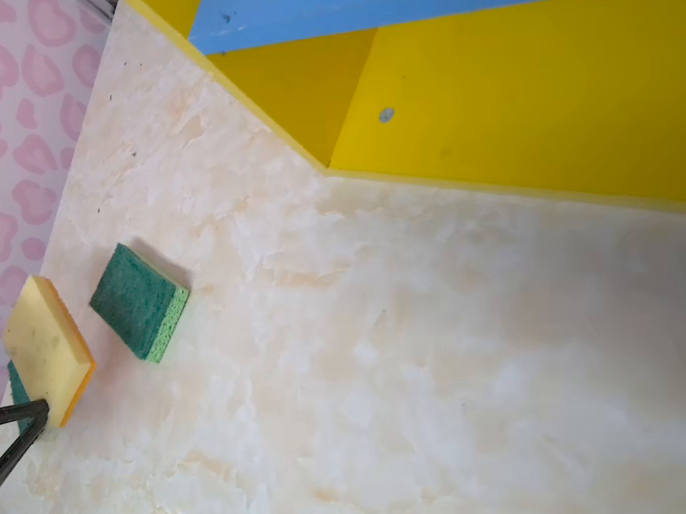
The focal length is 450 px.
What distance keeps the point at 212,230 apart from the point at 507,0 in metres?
0.290

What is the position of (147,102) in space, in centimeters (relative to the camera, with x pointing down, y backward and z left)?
(-16.9, -50.8, 23.0)

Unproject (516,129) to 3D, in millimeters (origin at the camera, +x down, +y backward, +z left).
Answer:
(-59, -269, -84)

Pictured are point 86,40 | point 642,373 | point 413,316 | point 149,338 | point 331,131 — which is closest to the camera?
point 642,373

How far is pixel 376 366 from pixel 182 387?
17.2 centimetres

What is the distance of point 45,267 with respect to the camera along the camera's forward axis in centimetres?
53.5

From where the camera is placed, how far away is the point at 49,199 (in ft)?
2.077

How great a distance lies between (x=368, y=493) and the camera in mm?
254

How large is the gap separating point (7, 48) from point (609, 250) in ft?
2.400

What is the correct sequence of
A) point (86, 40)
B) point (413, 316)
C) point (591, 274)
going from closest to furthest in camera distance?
point (591, 274), point (413, 316), point (86, 40)

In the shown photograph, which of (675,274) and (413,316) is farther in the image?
(413,316)

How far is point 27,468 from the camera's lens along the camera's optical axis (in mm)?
430

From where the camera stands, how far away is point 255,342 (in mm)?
326

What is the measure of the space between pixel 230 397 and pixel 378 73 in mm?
236

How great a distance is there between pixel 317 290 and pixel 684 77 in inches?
7.78

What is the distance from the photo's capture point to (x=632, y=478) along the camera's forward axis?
0.689ft

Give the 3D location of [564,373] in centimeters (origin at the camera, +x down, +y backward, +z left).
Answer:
(5.2, -23.3, -9.8)

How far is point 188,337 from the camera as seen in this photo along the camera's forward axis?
362mm

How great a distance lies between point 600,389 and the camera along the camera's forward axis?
225 mm

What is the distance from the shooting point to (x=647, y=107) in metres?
0.244

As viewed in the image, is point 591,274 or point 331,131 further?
point 331,131

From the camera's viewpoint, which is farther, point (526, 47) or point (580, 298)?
point (526, 47)

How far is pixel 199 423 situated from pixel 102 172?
34.9cm
